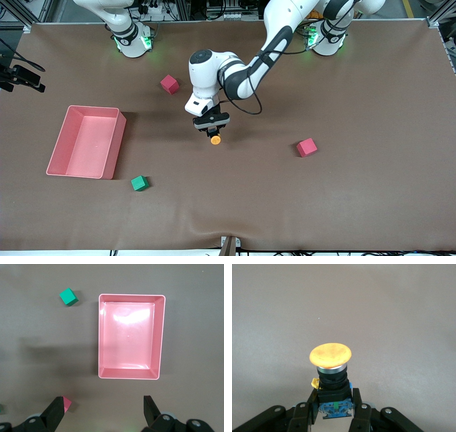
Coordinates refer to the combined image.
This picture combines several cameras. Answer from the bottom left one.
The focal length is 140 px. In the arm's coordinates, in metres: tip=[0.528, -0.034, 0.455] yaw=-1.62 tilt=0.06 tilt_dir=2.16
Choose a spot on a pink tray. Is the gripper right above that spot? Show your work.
Pink tray: pixel (160, 337)
Spot straight below the gripper: (114, 346)
Offset right in the picture ≈ 0.178 m
Offset up in the picture ≈ 0.045 m
Picture right, in the arm's axes = (cos(yaw), sin(yaw)) = (cos(-1.62), sin(-1.62)) = (-0.049, -0.999)
Picture up, in the arm's axes = (-sin(yaw), cos(yaw)) = (0.999, -0.049)
Move = offset right × picture right + offset up × picture up = 0.178 × (-0.049, -0.999) + 0.045 × (0.999, -0.049) = (0.036, -0.180) m
New position = tip + move = (0.528, -0.034) + (0.036, -0.180) = (0.564, -0.214) m
Length of the move = √(0.036² + (-0.180)²) = 0.184 m
Lined up (within 0.02 m)? 0.184 ≥ 0.02, so no
